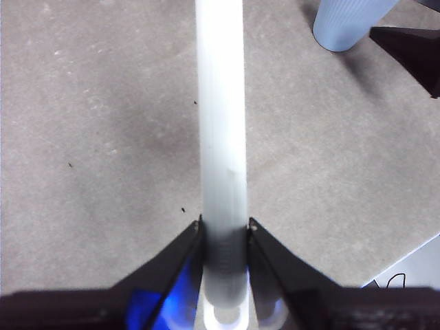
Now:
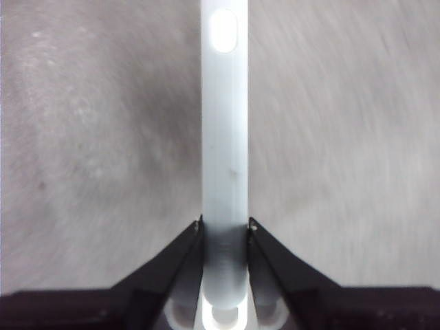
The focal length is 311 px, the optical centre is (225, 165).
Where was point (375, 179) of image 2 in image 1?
[334, 140]
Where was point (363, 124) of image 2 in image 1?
[320, 99]
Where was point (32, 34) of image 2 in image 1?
[52, 52]
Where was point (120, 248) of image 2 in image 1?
[137, 208]
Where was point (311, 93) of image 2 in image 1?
[276, 79]
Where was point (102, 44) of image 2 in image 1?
[109, 55]
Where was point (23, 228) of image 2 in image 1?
[57, 199]
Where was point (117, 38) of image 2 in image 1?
[120, 50]
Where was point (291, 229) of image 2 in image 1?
[271, 183]
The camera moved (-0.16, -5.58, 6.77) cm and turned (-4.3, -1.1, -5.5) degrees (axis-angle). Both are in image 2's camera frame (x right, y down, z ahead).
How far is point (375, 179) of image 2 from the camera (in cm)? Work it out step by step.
In image 1: (334, 140)
Lens distortion: small
Corrected for the turn = (334, 140) rotated by (4.3, 1.1, 5.5) degrees = (345, 127)
Parallax in y = 127 - 179 = -52 px
Pixels from centre = 127 - 165 = -38 px
Depth = (focal length * move down - pixels from centre * move ahead) / parallax = (311 * (-5.58) - (-38) * 6.77) / (-52) = (-1735.38 - (-257.26)) / (-52) = -1478.12 / (-52) = 28.4 cm
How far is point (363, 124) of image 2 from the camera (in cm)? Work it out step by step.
In image 1: (320, 99)
Lens distortion: small
Corrected for the turn = (320, 99) rotated by (4.3, 1.1, 5.5) degrees = (336, 84)
Parallax in y = 84 - 124 = -40 px
Pixels from centre = 84 - 165 = -81 px
Depth = (focal length * move down - pixels from centre * move ahead) / parallax = (311 * (-5.58) - (-81) * 6.77) / (-40) = (-1735.38 - (-548.37)) / (-40) = -1187.01 / (-40) = 29.7 cm
